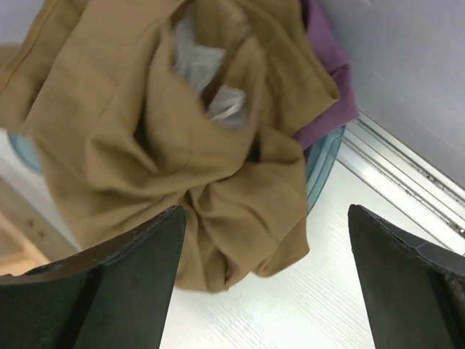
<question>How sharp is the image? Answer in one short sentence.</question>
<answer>The image is rather soft and blurry, with little fine detail.</answer>
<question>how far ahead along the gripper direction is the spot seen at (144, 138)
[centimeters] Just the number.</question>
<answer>12.1</answer>
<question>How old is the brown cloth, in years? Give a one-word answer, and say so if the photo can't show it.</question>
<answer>Unknown</answer>
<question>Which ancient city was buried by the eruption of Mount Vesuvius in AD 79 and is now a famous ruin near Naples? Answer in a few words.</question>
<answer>Pompeii</answer>
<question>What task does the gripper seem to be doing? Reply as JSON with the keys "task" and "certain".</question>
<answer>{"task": "handling or picking up crumpled cloth", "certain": false}</answer>
